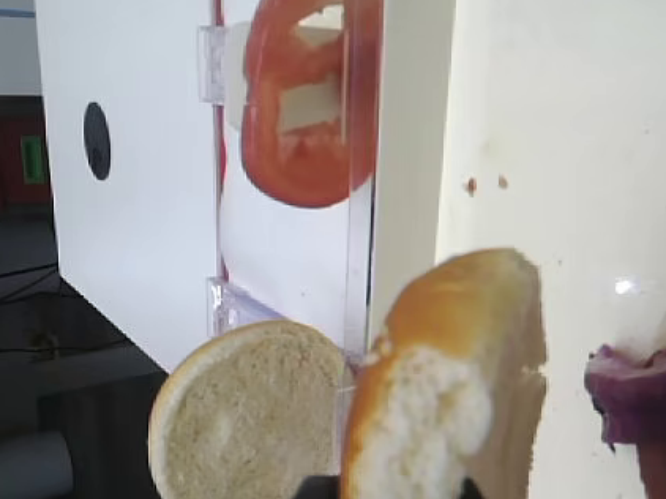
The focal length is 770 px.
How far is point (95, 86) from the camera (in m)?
0.571
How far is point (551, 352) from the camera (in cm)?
25.3
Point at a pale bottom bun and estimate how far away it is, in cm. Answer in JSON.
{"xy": [242, 420], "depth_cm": 31.6}
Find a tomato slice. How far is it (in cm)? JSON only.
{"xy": [305, 166], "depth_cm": 29.1}
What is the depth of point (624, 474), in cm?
23.8
